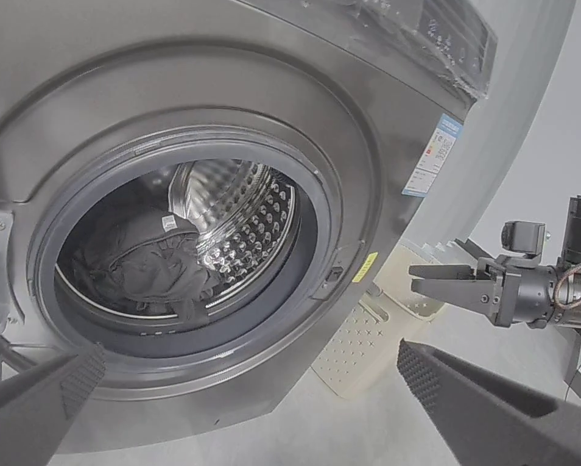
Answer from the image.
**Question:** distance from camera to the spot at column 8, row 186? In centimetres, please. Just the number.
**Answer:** 16.0

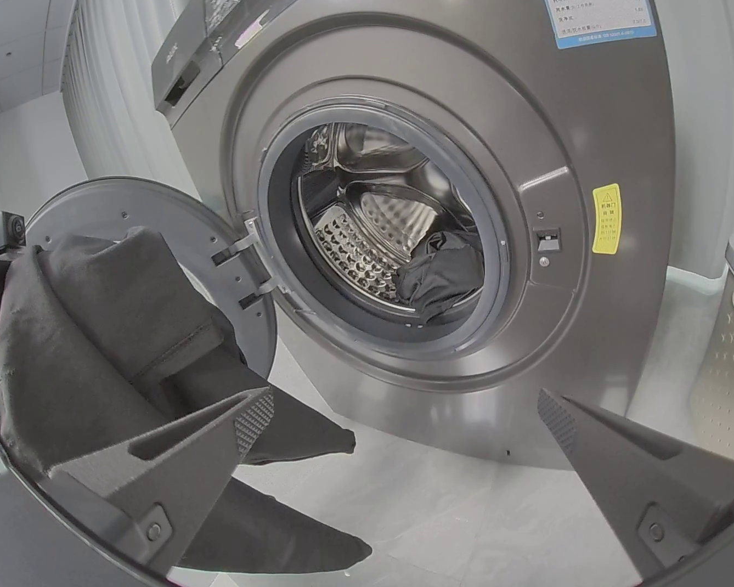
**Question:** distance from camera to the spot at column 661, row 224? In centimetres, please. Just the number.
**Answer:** 13.5

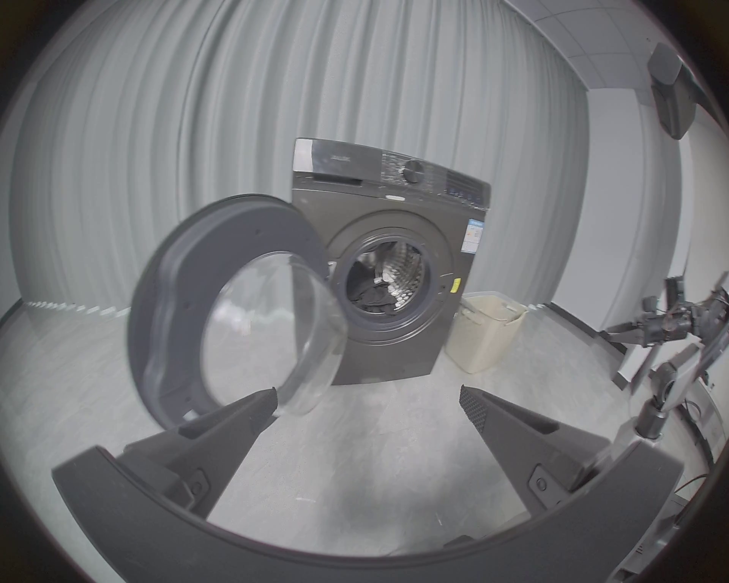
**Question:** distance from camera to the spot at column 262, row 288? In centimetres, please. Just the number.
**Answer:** 26.0

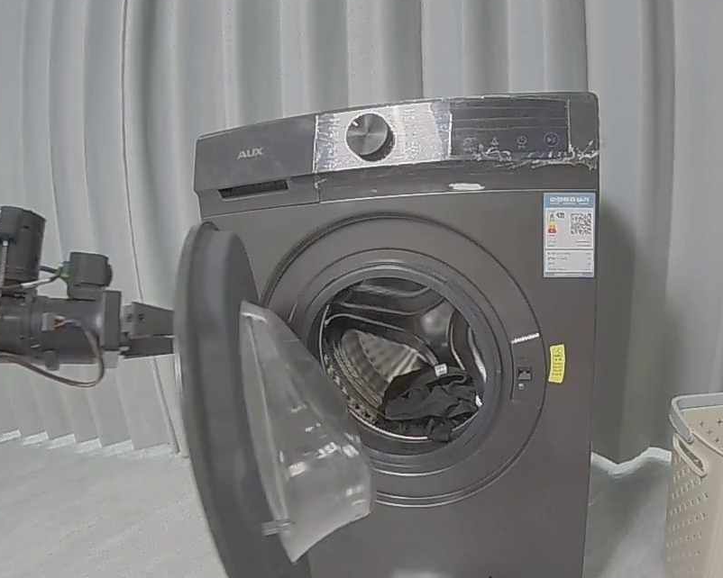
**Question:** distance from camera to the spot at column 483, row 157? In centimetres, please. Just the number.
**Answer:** 58.0

